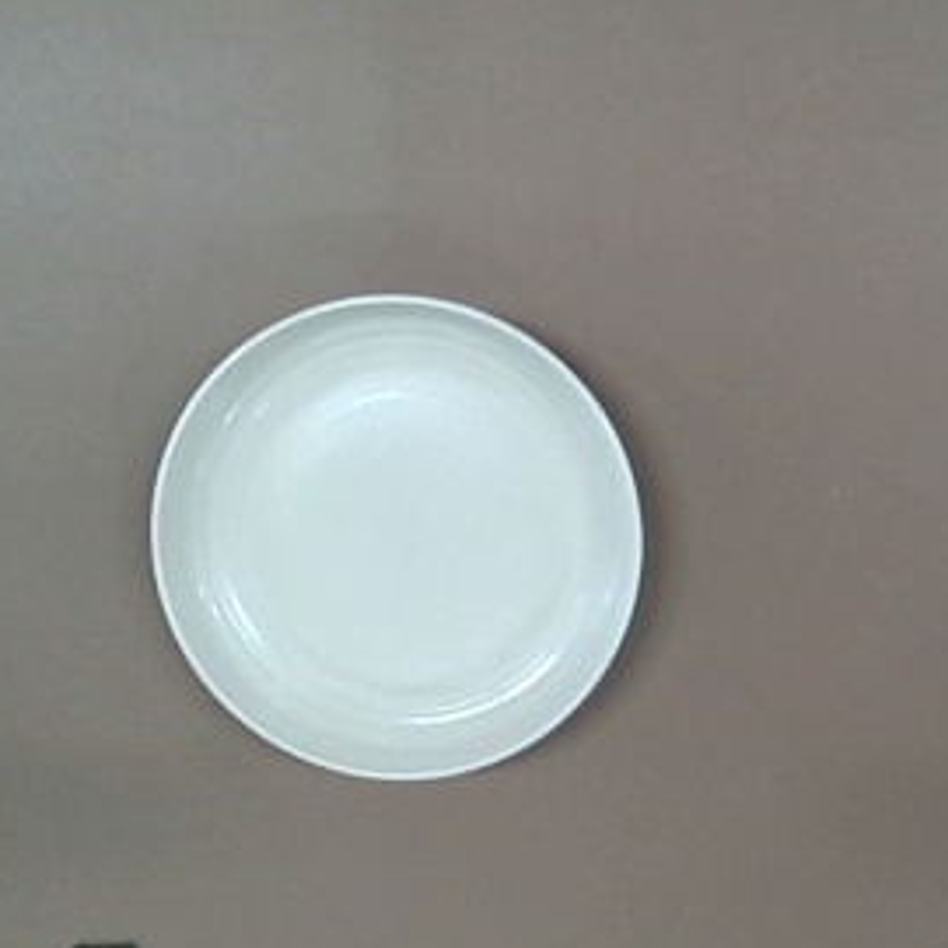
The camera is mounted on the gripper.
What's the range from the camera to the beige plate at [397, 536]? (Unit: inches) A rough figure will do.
22 in
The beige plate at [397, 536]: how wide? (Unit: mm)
202 mm
